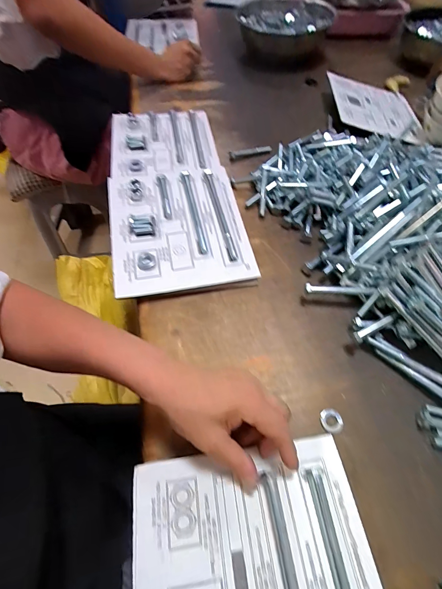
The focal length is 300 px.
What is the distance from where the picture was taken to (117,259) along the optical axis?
0.414 metres

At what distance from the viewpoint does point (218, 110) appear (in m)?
0.686

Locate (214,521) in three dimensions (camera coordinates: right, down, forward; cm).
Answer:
(-0.6, 19.4, 26.0)

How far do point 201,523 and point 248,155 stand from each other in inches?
22.34

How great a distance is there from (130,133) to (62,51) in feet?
0.651

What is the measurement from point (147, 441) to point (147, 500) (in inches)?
2.36

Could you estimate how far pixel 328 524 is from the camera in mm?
258

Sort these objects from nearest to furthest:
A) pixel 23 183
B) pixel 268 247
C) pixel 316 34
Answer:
pixel 268 247, pixel 316 34, pixel 23 183

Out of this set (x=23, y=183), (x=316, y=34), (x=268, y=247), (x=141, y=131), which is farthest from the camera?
(x=23, y=183)

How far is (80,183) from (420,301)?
2.909ft

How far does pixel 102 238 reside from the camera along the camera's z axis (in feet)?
4.751

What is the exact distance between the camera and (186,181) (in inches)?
19.54

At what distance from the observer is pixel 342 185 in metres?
0.458

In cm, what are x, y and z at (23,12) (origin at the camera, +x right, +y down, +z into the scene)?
(-34.3, -49.0, 52.9)

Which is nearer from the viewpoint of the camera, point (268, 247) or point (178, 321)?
point (178, 321)

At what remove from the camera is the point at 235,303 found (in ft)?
1.347

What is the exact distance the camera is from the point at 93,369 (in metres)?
0.293

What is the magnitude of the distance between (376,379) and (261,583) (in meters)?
0.228

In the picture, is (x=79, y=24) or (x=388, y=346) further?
(x=79, y=24)

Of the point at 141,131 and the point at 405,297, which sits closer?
the point at 405,297

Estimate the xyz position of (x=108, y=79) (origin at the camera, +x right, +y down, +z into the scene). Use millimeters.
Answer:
(-253, -485, 686)

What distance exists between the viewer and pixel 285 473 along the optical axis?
28.0 centimetres

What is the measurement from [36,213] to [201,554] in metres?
1.086
